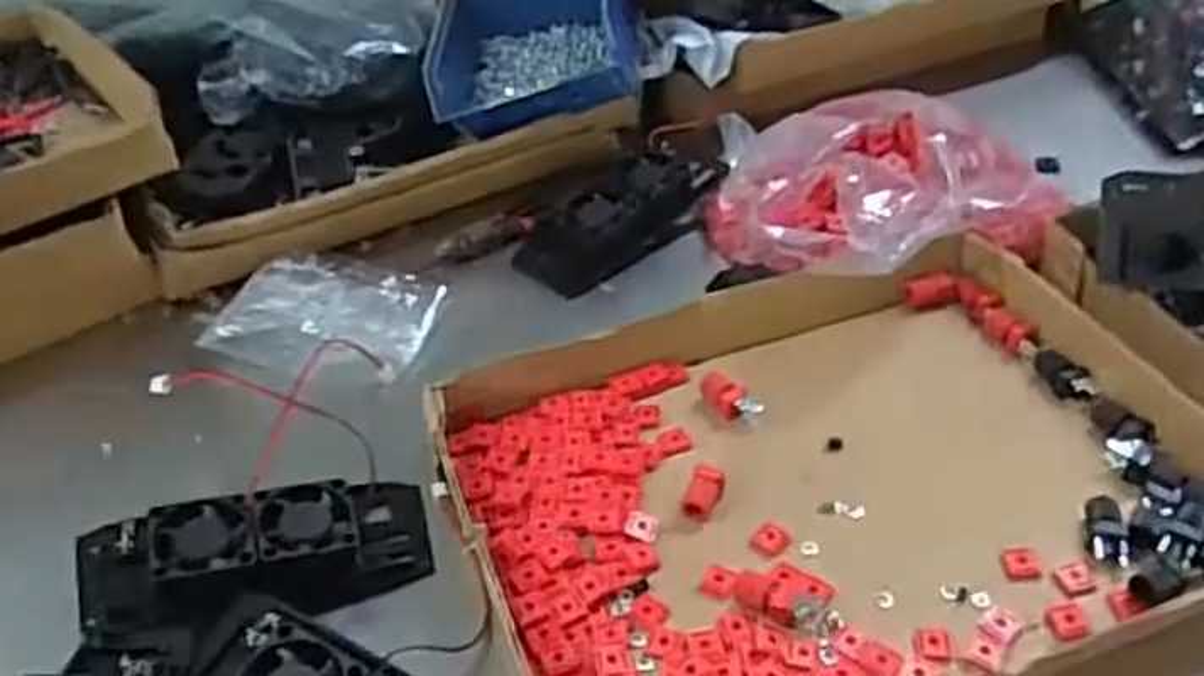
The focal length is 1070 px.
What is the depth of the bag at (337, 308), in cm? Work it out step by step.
Opposite edges: (196, 345), (447, 288)
True size ≈ 14.0 cm
Apparent size = √((447 − 196)² + (345 − 288)²) = 257 px
Distance = focal length × true size / apparent size = 1070 × 14.0 / 257 = 58.3 cm
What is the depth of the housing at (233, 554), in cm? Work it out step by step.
Opposite edges: (77, 582), (428, 532)
True size ≈ 14.8 cm
Apparent size = √((428 − 77)² + (582 − 532)²) = 355 px
Distance = focal length × true size / apparent size = 1070 × 14.8 / 355 = 44.6 cm
